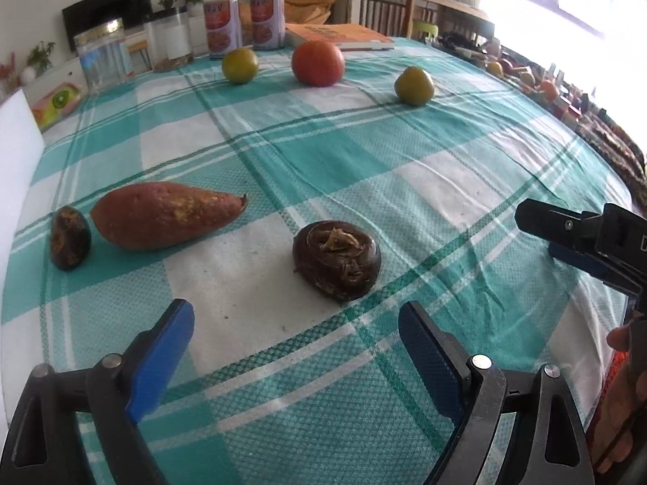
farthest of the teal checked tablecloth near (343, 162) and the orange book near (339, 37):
orange book
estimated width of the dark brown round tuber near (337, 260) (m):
0.046
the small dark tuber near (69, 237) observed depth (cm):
13.6
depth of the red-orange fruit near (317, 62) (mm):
293
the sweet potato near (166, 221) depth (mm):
140
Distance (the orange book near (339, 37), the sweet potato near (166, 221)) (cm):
50.4
